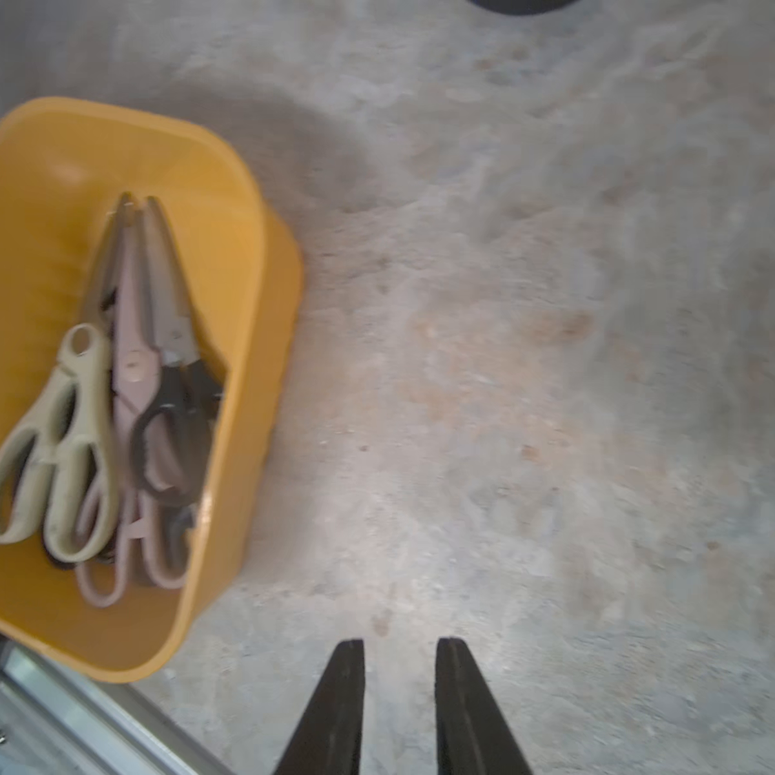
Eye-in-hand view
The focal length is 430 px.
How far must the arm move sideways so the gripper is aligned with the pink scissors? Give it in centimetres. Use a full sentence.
Measured left/right from the fingertips, the pink scissors sit 14.2 centimetres left.
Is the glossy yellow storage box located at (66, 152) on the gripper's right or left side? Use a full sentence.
In the photo, the glossy yellow storage box is found to the left of the gripper.
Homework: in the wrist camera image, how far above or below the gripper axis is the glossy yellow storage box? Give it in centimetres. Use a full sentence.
In gripper coordinates, the vertical delta from the gripper's pointing axis to the glossy yellow storage box is 9.5 centimetres up.
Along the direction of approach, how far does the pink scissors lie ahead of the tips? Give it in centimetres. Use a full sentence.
Ignoring sideways offset, the pink scissors are ahead of the fingertips along the gripper's pointing direction by 12.2 centimetres.
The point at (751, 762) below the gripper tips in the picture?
Yes.
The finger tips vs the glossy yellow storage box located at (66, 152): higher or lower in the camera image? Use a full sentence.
The finger tips are lower in the camera image.
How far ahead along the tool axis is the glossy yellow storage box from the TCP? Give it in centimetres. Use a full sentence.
Looking down the gripper's axis, the fingertips are behind the glossy yellow storage box by 19.1 centimetres.
